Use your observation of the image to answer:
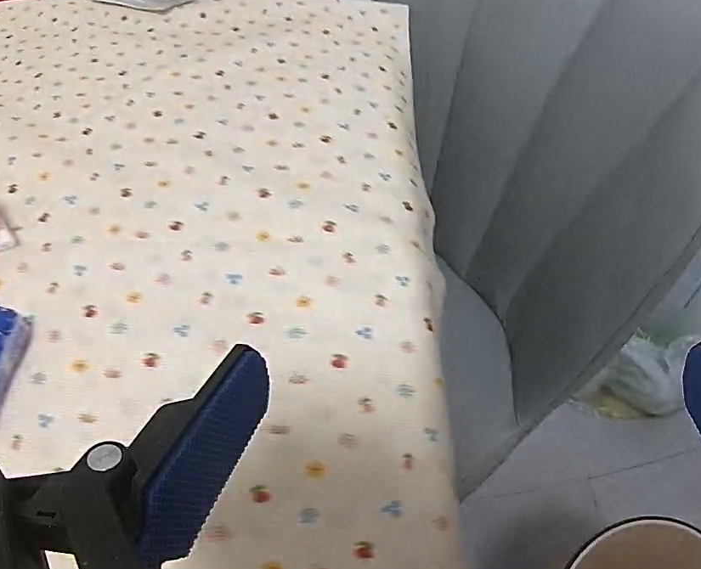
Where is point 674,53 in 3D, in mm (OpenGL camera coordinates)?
(288, 207, -372)

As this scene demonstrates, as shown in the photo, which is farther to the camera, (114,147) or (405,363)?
(114,147)

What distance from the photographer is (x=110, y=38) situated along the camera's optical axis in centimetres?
42.5

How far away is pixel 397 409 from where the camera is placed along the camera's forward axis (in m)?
0.23

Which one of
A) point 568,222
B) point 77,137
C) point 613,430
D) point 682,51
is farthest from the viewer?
point 613,430

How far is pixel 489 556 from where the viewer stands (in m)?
0.83

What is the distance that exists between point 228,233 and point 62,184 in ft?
0.41

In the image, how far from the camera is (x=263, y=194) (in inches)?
12.18

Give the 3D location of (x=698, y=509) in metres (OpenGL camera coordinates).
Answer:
(0.688, -0.519, -0.854)

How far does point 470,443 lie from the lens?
1.727 ft

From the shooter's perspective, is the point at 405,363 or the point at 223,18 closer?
the point at 405,363

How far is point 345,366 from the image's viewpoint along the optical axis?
0.24 m

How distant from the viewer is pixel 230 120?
0.35 m

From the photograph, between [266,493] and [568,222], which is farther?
[568,222]

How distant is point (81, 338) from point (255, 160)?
0.527ft

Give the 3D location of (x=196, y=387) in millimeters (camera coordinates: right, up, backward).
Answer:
(-71, -48, -228)

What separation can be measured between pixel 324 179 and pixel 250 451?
17.8 cm

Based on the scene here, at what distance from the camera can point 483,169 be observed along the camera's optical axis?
59.8cm

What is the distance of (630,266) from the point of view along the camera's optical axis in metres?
0.40

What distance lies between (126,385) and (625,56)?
49.6 cm

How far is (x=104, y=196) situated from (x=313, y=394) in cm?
18.0

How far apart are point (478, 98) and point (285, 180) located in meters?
0.34

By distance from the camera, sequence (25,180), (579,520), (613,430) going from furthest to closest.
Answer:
(613,430), (579,520), (25,180)
